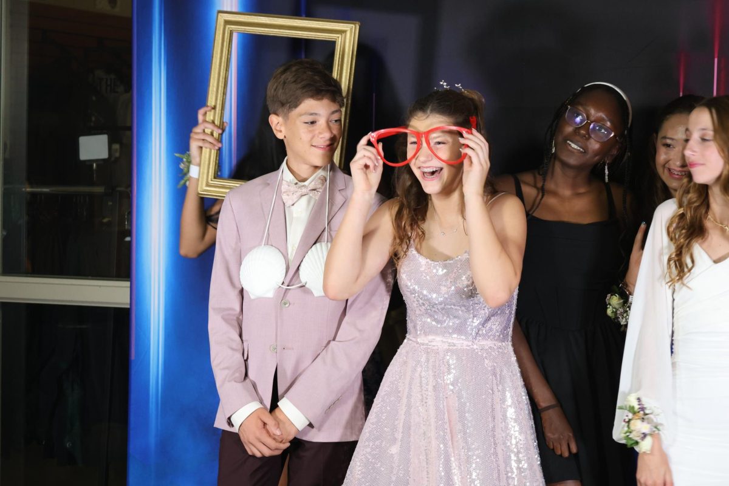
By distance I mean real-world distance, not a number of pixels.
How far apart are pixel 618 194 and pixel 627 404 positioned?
104 centimetres

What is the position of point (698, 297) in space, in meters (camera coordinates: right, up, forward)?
(0.91, -0.15, 2.09)

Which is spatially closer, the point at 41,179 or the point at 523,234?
the point at 523,234

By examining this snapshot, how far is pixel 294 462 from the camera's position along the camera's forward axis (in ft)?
8.73

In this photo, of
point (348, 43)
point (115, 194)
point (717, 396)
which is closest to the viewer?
point (717, 396)

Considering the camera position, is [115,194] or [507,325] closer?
[507,325]

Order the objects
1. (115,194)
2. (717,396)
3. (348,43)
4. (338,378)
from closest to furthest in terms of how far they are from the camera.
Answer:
(717,396) < (338,378) < (348,43) < (115,194)

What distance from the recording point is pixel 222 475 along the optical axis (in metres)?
2.67

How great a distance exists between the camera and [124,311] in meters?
3.91

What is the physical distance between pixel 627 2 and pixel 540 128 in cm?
60

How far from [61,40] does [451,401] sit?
9.59ft

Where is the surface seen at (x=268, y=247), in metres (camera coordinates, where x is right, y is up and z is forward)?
(-0.33, -0.02, 2.64)

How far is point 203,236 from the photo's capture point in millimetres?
3137

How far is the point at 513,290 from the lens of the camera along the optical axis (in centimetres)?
216

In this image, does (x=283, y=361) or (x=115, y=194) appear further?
(x=115, y=194)

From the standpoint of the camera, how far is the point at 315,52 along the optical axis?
315cm

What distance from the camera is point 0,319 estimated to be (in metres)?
3.99

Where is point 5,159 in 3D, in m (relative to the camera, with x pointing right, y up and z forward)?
(-1.83, 0.43, 3.91)

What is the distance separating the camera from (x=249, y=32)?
306 cm

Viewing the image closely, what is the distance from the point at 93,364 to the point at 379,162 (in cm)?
233

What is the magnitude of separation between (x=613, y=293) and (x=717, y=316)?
0.71 meters

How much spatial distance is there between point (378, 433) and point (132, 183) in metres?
1.69

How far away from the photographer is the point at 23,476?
403 centimetres
